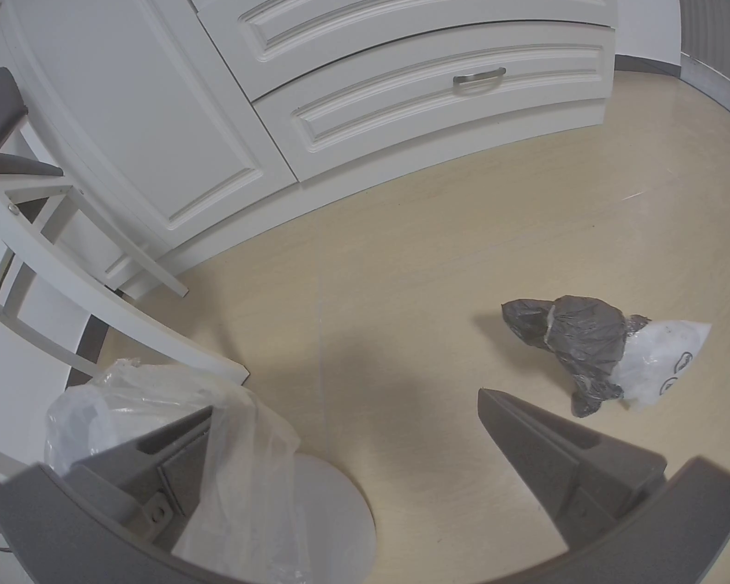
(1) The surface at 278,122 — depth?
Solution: Around 34.8 cm.
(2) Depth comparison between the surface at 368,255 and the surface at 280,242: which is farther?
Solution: The surface at 280,242, I'd say.
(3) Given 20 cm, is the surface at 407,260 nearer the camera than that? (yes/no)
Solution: no
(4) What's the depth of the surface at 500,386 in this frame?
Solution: The camera is 23.3 cm from the surface at 500,386.
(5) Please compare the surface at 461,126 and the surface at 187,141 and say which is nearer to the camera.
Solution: the surface at 187,141
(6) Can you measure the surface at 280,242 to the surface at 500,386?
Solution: Estimated: 48.3 cm.
